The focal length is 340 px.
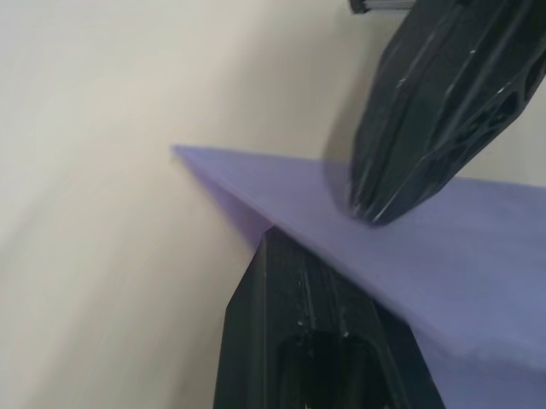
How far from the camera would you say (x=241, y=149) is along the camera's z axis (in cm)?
10.9

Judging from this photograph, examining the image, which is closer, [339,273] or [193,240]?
[339,273]

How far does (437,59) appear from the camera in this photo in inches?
2.81

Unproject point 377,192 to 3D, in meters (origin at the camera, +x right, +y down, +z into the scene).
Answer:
(0.025, -0.003, 0.079)

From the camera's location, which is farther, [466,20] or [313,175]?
[313,175]

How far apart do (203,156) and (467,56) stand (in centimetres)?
7.5

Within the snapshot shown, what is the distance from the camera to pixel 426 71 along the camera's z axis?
7.2cm

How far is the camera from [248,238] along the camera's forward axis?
92mm

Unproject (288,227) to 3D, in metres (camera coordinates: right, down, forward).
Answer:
(0.003, 0.005, 0.075)

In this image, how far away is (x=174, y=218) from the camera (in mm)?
97

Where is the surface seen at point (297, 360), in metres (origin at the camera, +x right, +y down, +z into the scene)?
(0.004, 0.026, 0.054)

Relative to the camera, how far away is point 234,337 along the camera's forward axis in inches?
2.38

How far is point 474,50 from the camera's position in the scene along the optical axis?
0.225 feet

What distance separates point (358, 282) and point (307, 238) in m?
0.014

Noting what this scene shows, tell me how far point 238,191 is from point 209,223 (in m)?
0.013

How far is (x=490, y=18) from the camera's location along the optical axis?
0.222 ft

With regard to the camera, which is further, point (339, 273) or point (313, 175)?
point (313, 175)

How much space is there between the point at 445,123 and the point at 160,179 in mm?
79

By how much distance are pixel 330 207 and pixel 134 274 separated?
55 millimetres

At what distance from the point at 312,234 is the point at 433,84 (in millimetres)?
41

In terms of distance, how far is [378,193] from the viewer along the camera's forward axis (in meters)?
0.079
